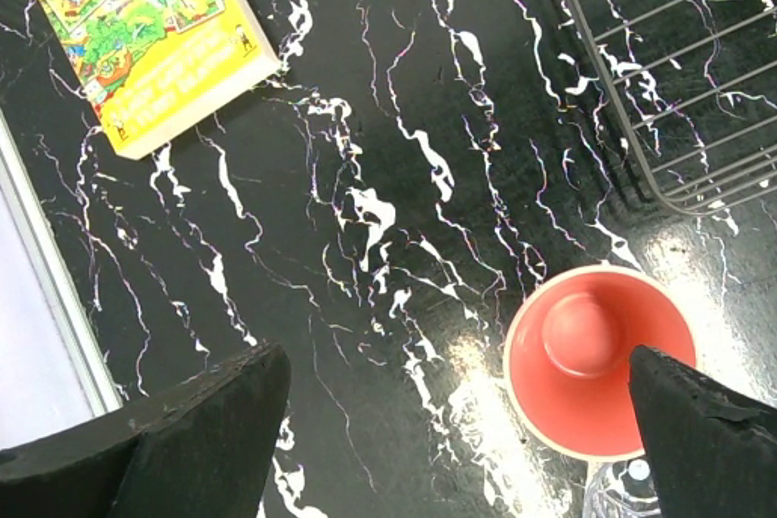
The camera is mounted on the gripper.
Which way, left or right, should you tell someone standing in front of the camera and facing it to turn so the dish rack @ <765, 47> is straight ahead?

left

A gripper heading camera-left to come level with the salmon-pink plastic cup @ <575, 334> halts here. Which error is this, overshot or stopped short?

overshot

